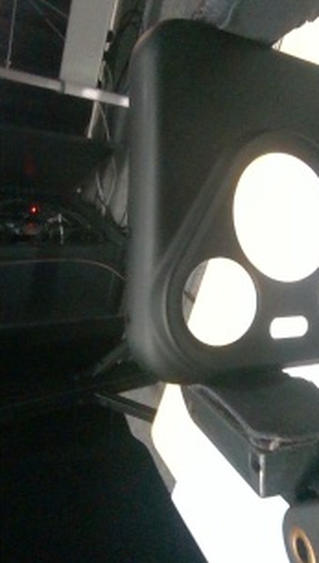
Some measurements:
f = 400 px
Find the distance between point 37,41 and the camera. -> Close to 1526 mm.
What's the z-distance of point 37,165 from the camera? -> I'd estimate 1691 mm.
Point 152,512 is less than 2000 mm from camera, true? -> Yes.
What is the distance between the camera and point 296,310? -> Depth: 86 mm.
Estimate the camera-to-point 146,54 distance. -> Around 77 mm.
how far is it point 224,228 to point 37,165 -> Approximately 1764 mm.
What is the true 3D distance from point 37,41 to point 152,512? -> Somewhere around 1757 mm.
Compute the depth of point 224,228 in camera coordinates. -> Maybe 80 mm.
